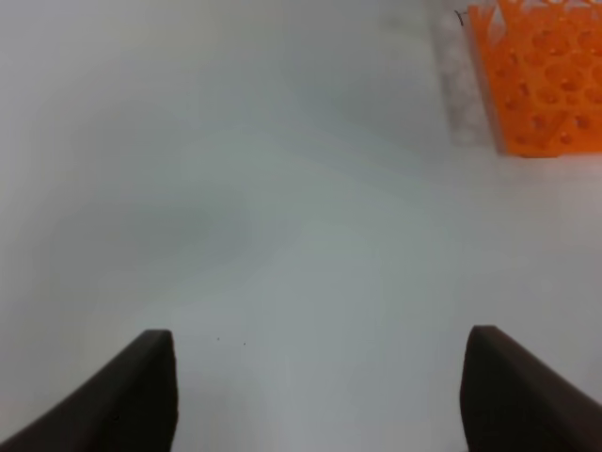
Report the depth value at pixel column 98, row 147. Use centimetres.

About 41.5cm

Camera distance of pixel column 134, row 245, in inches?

About 14.8in

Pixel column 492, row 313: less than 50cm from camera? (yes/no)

Yes

